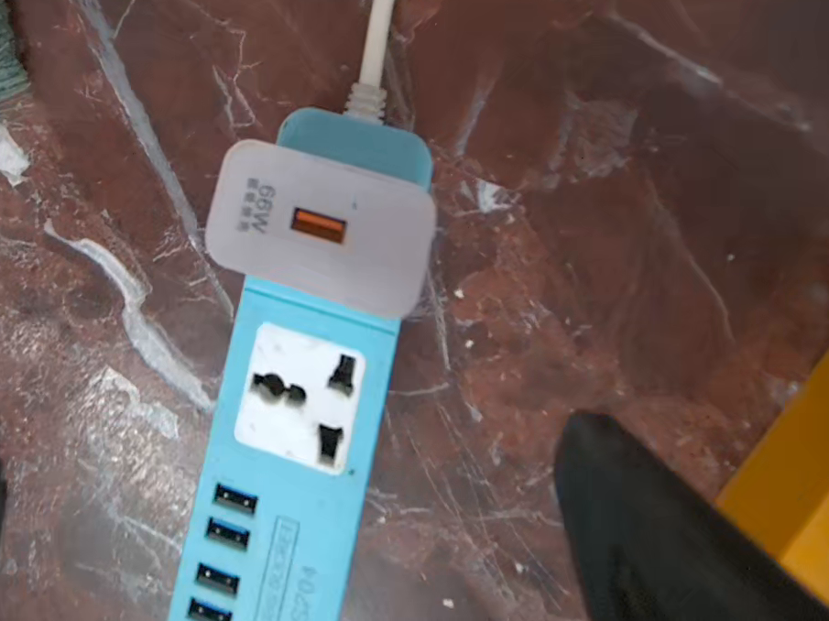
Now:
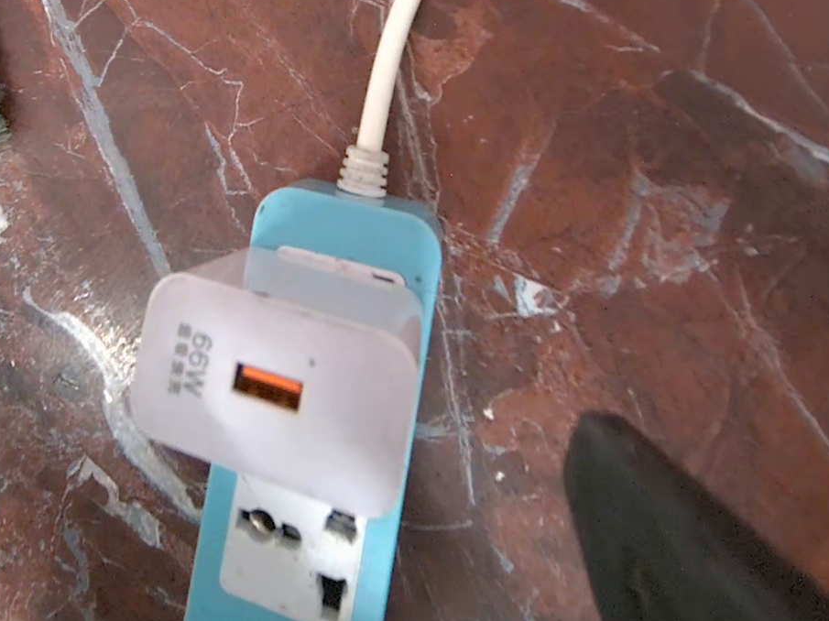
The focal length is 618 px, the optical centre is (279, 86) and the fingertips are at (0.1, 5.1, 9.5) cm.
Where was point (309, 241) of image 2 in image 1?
[323, 150]
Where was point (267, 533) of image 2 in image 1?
[276, 395]
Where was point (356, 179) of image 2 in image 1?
[359, 104]
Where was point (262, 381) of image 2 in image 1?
[313, 222]
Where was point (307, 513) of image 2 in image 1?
[313, 372]
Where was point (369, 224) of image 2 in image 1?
[372, 137]
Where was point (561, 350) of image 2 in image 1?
[515, 237]
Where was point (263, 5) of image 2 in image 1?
out of view
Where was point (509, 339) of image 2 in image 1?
[474, 231]
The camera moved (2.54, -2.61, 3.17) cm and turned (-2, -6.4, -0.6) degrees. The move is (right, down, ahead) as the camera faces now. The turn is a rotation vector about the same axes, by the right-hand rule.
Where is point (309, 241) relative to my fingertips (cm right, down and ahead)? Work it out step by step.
Match in image 1: (323, 150)
Lens distortion: small
Corrected for the turn = (323, 150) rotated by (2, 6.4, 0.6) degrees = (392, 130)
Disparity in y = 130 - 241 = -111 px
Pixels from centre = 130 - 86 = 44 px
Depth = (focal length * move down - pixels from centre * move ahead) / disparity = (618 * (-2.61) - 44 * 3.17) / (-111) = (-1612.98 - 139.48) / (-111) = -1752.46 / (-111) = 15.8 cm
Right of the camera ≈ 0.8 cm
Down from the camera ≈ 3.7 cm
From the fingertips = (right, down, depth) - fingertips = (0.8, 3.7, 15.8) - (0.1, 5.1, 9.5) = (0.7, -1.4, 6.3) cm
Between the fingers? no
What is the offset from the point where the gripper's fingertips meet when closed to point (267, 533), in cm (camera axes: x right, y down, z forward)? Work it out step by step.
Match in image 1: (276, 395)
Lens distortion: small
Corrected for the turn = (276, 395) rotated by (2, 6.4, 0.6) degrees = (342, 370)
Disparity in y = 370 - 533 = -163 px
Pixels from centre = 370 - 86 = 284 px
Depth = (focal length * move down - pixels from centre * move ahead) / disparity = (618 * (-2.61) - 284 * 3.17) / (-163) = (-1612.98 - 900.28) / (-163) = -2513.26 / (-163) = 15.4 cm
Right of the camera ≈ -0.3 cm
Down from the camera ≈ 10.4 cm
From the fingertips = (right, down, depth) - fingertips = (-0.3, 10.4, 15.4) - (0.1, 5.1, 9.5) = (-0.4, 5.3, 5.9) cm
Between the fingers? no
